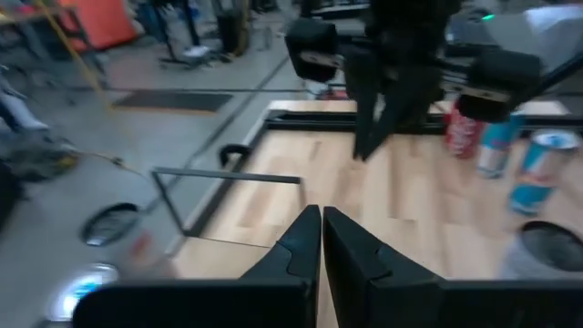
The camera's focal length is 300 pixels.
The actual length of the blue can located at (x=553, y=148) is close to 13.9 centimetres.
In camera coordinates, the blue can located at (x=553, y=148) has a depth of 40.2 centimetres.
